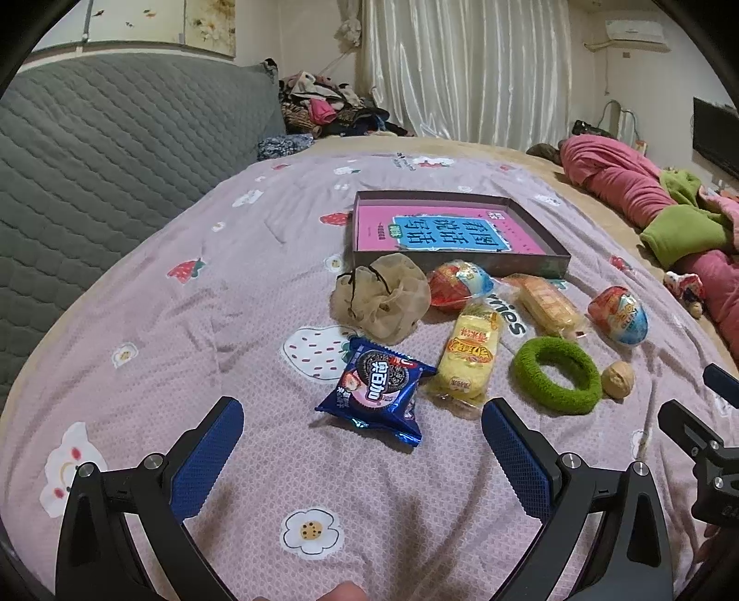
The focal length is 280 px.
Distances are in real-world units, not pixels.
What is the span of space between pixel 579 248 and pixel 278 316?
19.05 inches

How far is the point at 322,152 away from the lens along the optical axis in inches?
41.80

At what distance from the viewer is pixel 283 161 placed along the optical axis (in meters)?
0.844

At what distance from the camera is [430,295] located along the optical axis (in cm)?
25.7

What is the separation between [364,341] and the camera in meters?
0.226

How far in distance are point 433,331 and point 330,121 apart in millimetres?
1747

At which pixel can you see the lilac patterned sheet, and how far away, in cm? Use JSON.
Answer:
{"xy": [231, 287], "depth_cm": 30.9}

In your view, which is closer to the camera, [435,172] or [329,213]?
[329,213]

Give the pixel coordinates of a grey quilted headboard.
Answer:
[93,153]

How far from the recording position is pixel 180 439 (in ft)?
0.236

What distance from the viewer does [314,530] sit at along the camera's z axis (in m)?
0.129

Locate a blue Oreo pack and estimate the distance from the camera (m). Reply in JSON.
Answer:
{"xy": [377, 386], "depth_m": 0.187}

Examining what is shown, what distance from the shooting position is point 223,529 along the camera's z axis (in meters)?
0.122

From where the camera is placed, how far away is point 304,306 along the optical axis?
0.281 meters

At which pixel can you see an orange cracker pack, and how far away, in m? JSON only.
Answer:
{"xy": [550, 303], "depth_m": 0.236}

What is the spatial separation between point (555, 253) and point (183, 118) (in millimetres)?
1008

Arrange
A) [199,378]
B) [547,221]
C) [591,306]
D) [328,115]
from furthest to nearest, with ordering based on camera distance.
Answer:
1. [328,115]
2. [547,221]
3. [591,306]
4. [199,378]

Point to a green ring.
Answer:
[557, 375]

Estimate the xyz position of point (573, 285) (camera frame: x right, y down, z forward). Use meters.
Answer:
(0.290, -0.044, 0.319)

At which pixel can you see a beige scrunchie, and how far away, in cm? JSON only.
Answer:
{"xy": [384, 296], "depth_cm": 24.6}

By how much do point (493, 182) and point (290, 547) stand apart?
75.8 cm

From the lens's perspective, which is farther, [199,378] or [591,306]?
[591,306]

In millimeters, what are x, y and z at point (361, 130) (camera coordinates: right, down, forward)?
(-19, -1263, 1638)
